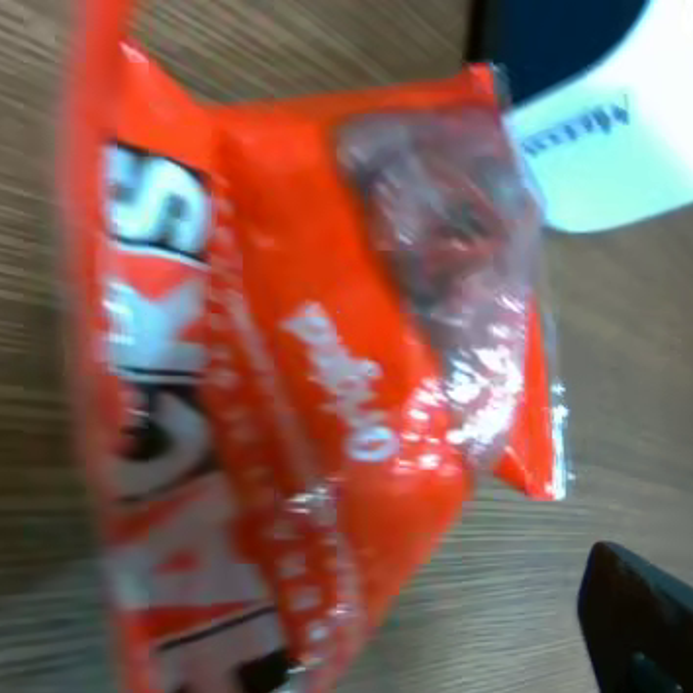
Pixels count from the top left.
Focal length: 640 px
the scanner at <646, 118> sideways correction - 10 centimeters right
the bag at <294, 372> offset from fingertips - 0 centimeters right, 3 centimeters up, 1 centimeter forward
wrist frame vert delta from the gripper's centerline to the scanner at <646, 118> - 5 centimeters up
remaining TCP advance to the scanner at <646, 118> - 11 centimeters
